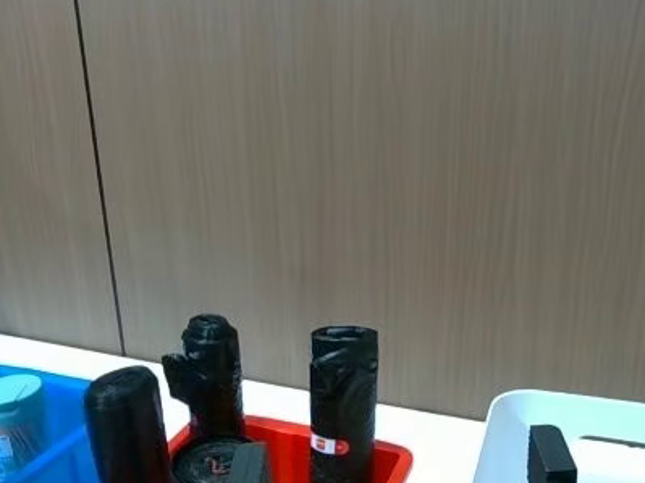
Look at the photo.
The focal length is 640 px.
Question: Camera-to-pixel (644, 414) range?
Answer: 41.0 centimetres

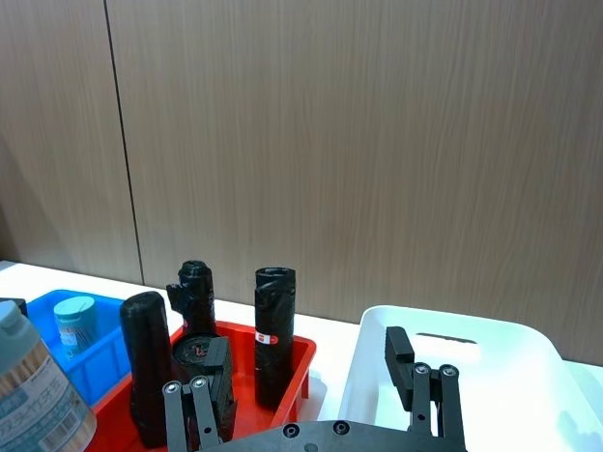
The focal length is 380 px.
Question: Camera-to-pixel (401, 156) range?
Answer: 52.8 centimetres

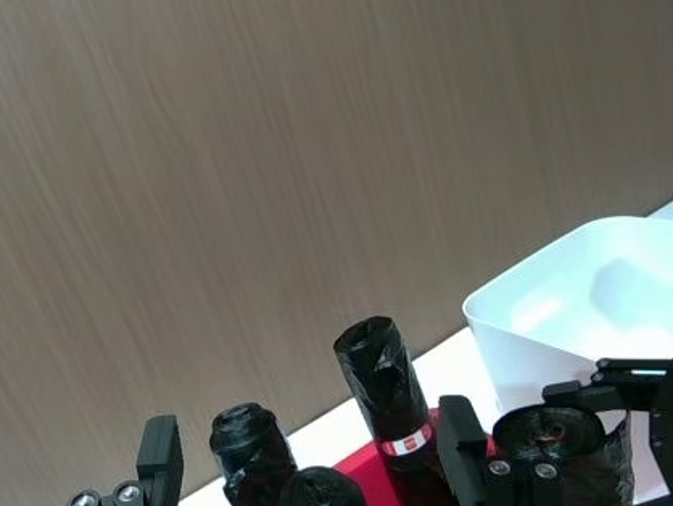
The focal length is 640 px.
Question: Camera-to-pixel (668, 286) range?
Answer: 56.4 centimetres

